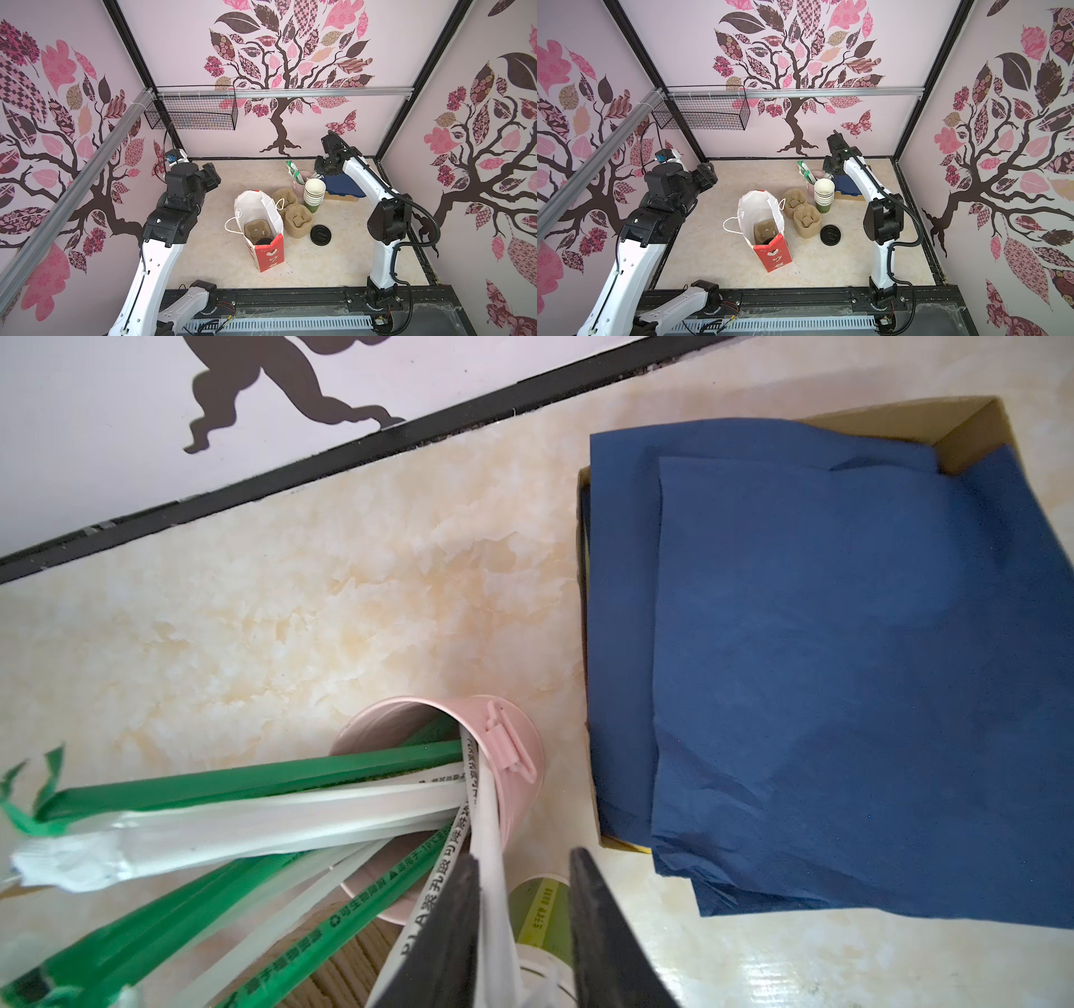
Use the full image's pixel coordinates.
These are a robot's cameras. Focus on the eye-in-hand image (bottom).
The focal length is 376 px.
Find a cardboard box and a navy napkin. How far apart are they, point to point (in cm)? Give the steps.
Cardboard box: at (965, 424), depth ≈ 19.6 cm
Navy napkin: at (843, 656), depth ≈ 18.8 cm
Gap across the image ≈ 13.3 cm
Depth gap = 19.6 - 18.8 = 0.8 cm
Straight-line distance = √(gap across the image² + depth gap²) = √(13.3² + 0.8²) = 13.3 cm
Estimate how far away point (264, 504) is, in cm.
34.9
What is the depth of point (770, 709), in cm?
18.6
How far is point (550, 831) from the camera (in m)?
0.27
